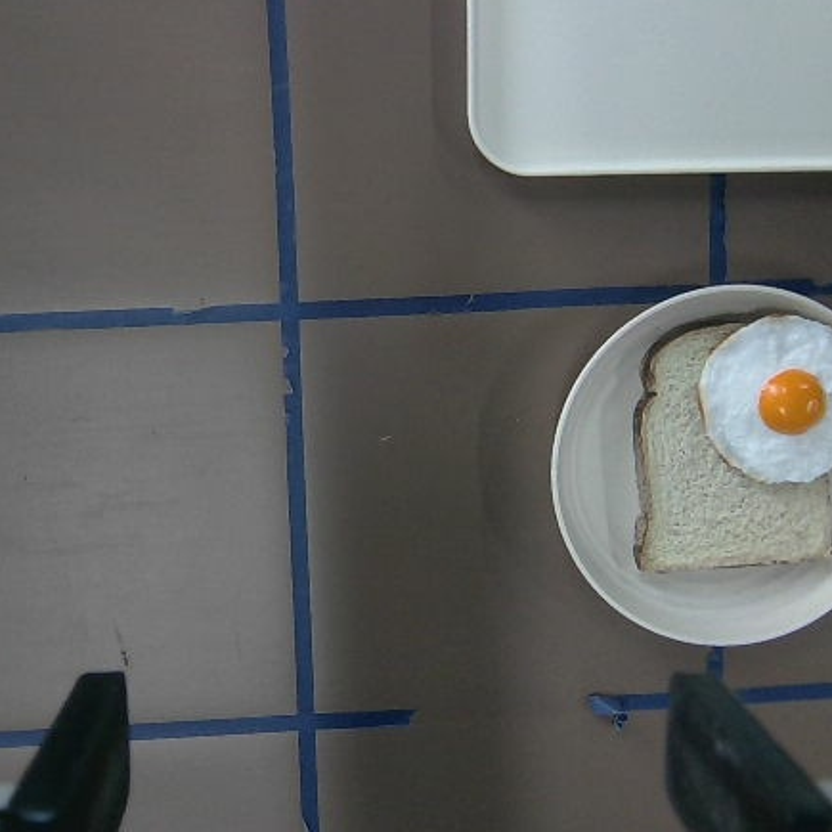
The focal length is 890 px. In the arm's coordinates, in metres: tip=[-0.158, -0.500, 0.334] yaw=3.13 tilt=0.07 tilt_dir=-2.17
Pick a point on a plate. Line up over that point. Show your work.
Plate: pixel (723, 607)
Where the gripper would land: (326, 445)
Error right in the picture ≈ 0.223 m
Error up in the picture ≈ -0.096 m
Picture right, in the arm's axes = (cos(yaw), sin(yaw)) = (cos(3.13), sin(3.13)) = (-1.000, 0.012)
Picture up, in the arm's axes = (-sin(yaw), cos(yaw)) = (-0.012, -1.000)
Move = error right · picture right + error up · picture up = 0.223 · (-1.000, 0.012) + (-0.096) · (-0.012, -1.000) = (-0.222, 0.099) m
Target = tip + move = (-0.158, -0.500) + (-0.222, 0.099) = (-0.380, -0.401) m
Distance to move = √((-0.222)² + 0.099²) = 0.243 m
Lined up already (within 0.02 m)? 0.243 ≥ 0.02, so no
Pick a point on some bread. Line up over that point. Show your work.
Bread: pixel (706, 515)
Where the gripper would land: (326, 445)
Error right in the picture ≈ 0.208 m
Error up in the picture ≈ -0.042 m
Picture right, in the arm's axes = (cos(yaw), sin(yaw)) = (cos(3.13), sin(3.13)) = (-1.000, 0.012)
Picture up, in the arm's axes = (-sin(yaw), cos(yaw)) = (-0.012, -1.000)
Move = error right · picture right + error up · picture up = 0.208 · (-1.000, 0.012) + (-0.042) · (-0.012, -1.000) = (-0.207, 0.044) m
Target = tip + move = (-0.158, -0.500) + (-0.207, 0.044) = (-0.365, -0.456) m
Distance to move = √((-0.207)² + 0.044²) = 0.212 m
Lined up already (within 0.02 m)? 0.212 ≥ 0.02, so no
